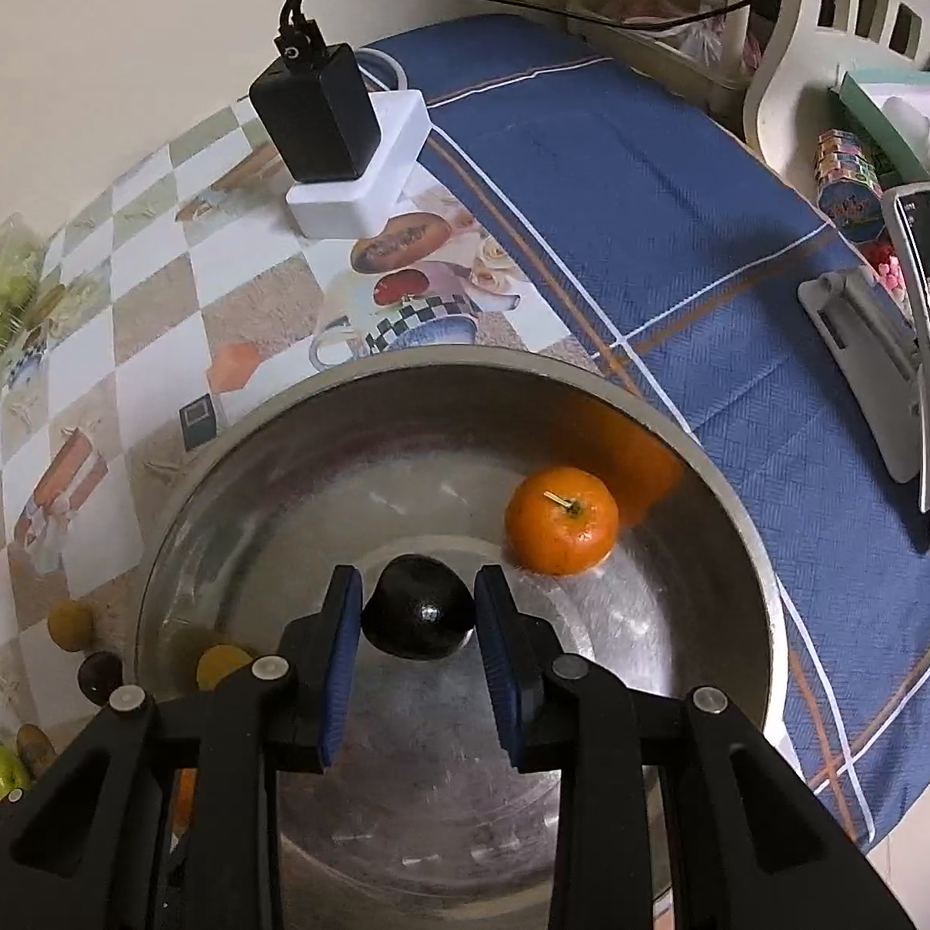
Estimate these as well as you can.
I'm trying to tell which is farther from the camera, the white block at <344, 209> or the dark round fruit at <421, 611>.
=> The white block is deeper.
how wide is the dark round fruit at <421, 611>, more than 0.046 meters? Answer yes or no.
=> No.
